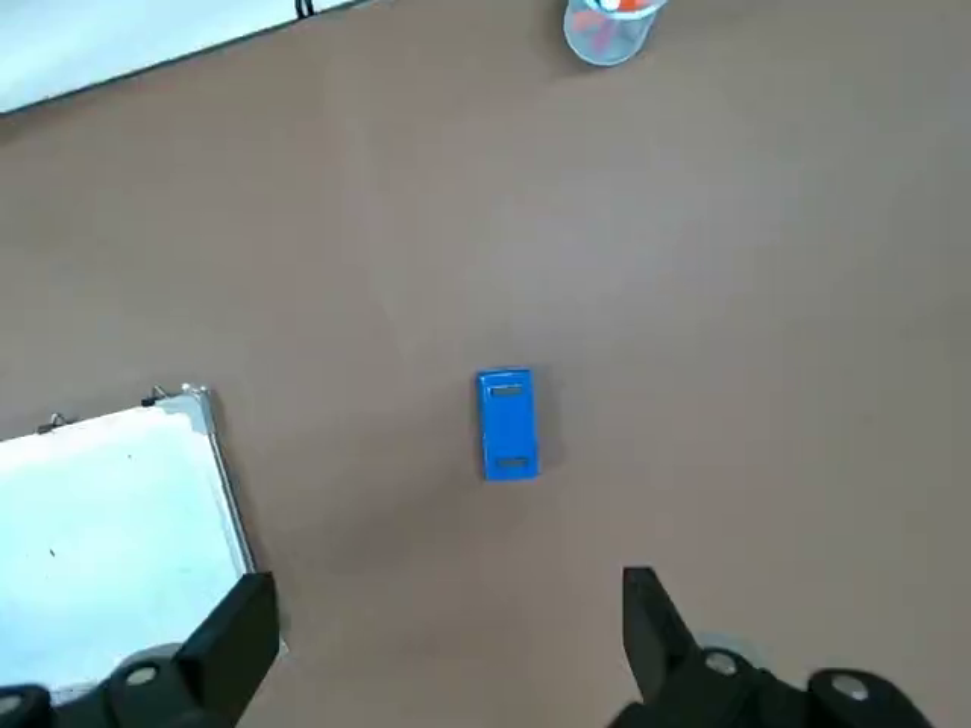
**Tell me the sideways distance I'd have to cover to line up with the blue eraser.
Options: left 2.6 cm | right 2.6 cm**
right 2.6 cm

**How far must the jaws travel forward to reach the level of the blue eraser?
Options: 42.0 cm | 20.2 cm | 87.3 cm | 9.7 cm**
42.0 cm

